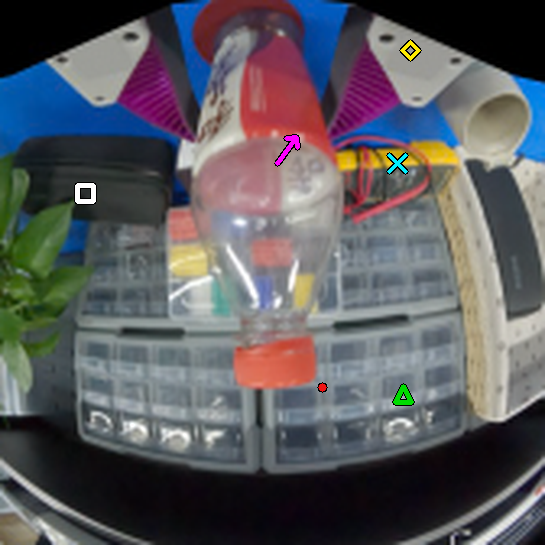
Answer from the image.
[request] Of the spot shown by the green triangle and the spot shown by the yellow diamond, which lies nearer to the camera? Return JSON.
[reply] {"estimate": "spot shown by the yellow diamond"}
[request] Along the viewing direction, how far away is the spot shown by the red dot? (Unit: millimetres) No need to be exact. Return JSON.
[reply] {"estimate_mm": 318}
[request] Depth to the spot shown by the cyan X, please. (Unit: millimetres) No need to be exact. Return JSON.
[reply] {"estimate_mm": 281}
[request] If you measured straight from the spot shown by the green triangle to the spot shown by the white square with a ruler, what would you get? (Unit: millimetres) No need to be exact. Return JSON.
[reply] {"estimate_mm": 434}
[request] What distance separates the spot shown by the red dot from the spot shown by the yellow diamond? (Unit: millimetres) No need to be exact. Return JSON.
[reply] {"estimate_mm": 333}
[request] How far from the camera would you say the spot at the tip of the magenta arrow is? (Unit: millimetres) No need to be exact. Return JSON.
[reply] {"estimate_mm": 91}
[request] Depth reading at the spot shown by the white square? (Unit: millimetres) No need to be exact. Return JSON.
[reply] {"estimate_mm": 239}
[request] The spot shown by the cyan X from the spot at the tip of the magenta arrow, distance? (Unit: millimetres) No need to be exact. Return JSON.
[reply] {"estimate_mm": 243}
